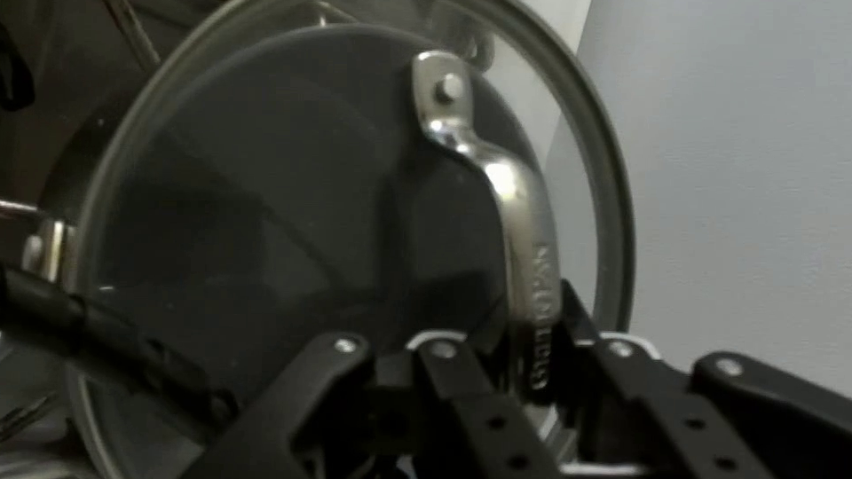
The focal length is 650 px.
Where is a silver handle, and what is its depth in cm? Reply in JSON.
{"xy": [441, 74], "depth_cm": 14.3}
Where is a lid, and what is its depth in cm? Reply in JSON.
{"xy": [283, 224], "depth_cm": 15.5}
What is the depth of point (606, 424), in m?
0.113
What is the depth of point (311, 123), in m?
0.151
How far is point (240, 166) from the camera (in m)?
0.147
